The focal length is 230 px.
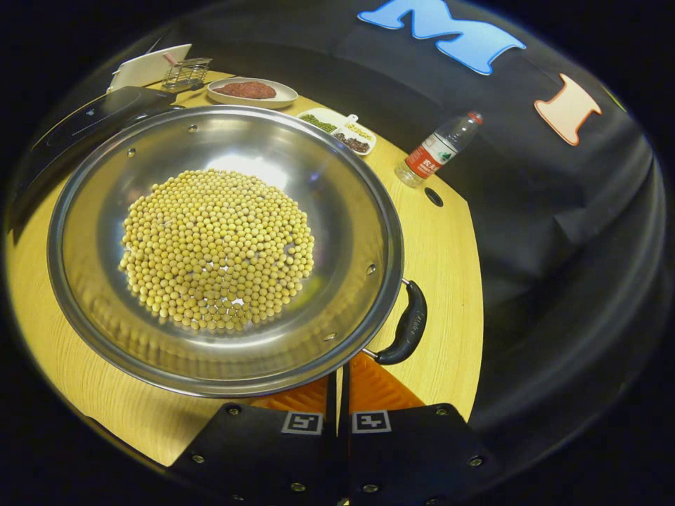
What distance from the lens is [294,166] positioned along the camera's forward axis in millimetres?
219

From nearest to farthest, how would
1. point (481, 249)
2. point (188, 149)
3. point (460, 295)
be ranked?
point (188, 149)
point (460, 295)
point (481, 249)

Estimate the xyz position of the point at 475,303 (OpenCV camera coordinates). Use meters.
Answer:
(0.231, 0.094, 0.319)

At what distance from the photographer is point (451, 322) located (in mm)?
267

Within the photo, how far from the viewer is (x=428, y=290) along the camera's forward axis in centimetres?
28.0

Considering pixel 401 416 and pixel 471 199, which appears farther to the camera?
pixel 471 199

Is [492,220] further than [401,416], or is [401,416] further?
[492,220]

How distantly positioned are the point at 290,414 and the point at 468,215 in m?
0.59

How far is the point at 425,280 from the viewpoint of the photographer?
287 mm

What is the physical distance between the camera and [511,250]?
1.969 feet

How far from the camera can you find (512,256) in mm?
612

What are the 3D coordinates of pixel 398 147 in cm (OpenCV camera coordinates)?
(15.9, -31.5, 52.0)

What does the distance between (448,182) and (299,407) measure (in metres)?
0.64

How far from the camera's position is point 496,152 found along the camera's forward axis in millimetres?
413

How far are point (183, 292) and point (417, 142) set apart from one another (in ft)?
1.94

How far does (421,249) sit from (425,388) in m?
0.22

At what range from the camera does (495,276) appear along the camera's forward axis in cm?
67.2

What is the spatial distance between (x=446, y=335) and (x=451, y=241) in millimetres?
208

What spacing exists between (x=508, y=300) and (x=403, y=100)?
2.283ft

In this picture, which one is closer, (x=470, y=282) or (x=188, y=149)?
(x=188, y=149)

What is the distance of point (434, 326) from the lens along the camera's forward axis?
9.83 inches

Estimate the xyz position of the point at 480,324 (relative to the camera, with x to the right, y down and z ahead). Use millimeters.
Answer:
(232, 130, 298)

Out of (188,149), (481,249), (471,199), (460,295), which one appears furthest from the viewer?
(481,249)
